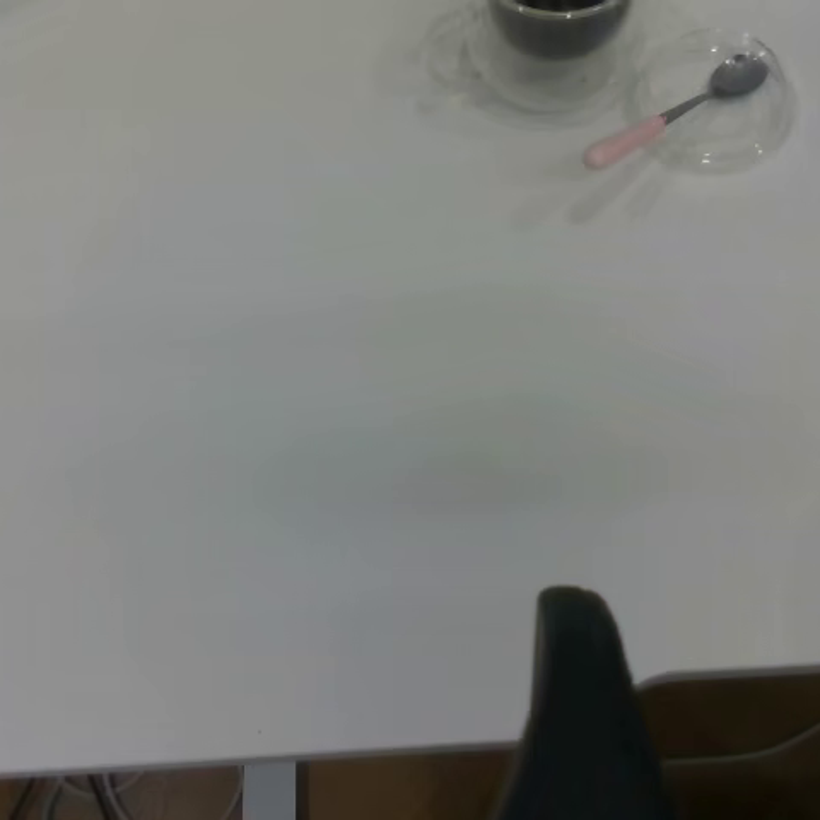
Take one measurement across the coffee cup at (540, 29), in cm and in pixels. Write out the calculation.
Real size ~ 5.9 cm
Edge pixels: (499, 29), (615, 29)
Size in the image = 615 - 499 = 116 px
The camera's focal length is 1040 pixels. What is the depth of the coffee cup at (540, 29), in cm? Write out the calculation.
Depth = focal length * real size / size in the image = 1040 * 5.9 / 116 = 52.9 cm
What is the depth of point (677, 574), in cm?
47.4
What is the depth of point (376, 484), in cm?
50.4
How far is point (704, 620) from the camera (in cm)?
46.4
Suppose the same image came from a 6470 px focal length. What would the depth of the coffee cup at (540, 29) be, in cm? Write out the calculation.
Depth = focal length * real size / size in the image = 6470 * 5.9 / 116 = 329.1 cm
